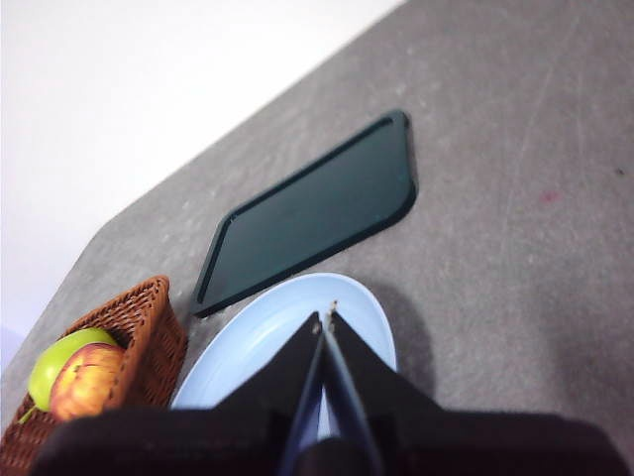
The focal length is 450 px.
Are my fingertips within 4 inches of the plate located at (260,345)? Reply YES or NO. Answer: NO.
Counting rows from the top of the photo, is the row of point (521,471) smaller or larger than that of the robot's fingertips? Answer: Larger.
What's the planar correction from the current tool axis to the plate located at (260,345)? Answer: Left by 1.9 inches, then down by 4.9 inches.
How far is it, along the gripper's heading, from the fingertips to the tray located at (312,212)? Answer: 11.8 inches.
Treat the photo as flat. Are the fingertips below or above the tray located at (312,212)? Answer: Below.
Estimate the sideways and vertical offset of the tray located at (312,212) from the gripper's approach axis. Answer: Left by 0.5 inches, then down by 2.4 inches.
